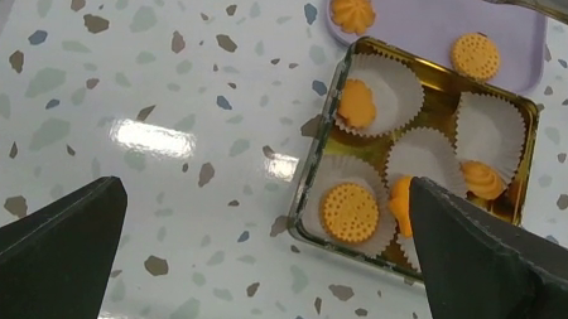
### If I rotate the picture 270 degrees clockwise, is the gripper below or above the orange cookie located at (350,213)?
below

### For the orange cookie to stay on its side of the gripper but get farther away, must it move right or left in the camera's view?
right

